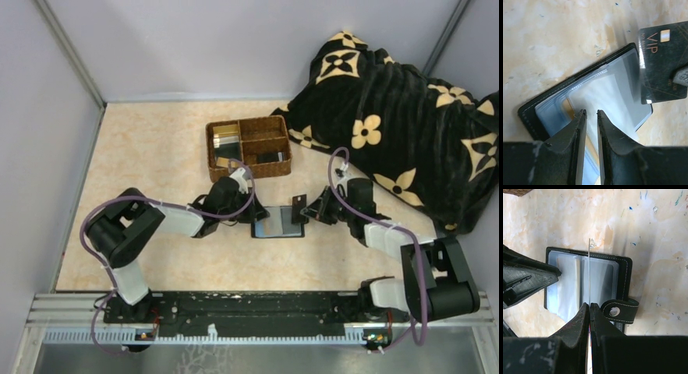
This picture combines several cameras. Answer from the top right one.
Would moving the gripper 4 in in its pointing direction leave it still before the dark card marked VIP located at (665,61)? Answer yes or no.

no

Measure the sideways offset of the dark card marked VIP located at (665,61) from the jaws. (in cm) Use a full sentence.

The TCP must translate sideways to align with the dark card marked VIP located at (665,61), by 7.8 cm to the right.

